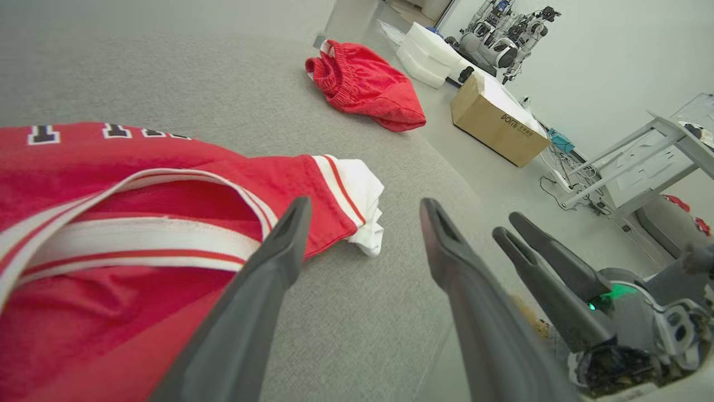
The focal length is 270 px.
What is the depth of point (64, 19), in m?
0.250
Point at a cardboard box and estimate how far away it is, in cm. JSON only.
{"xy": [492, 124], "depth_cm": 170.3}
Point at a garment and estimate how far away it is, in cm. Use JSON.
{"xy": [368, 90], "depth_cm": 39.1}
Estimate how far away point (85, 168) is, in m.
0.119
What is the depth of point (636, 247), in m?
2.093
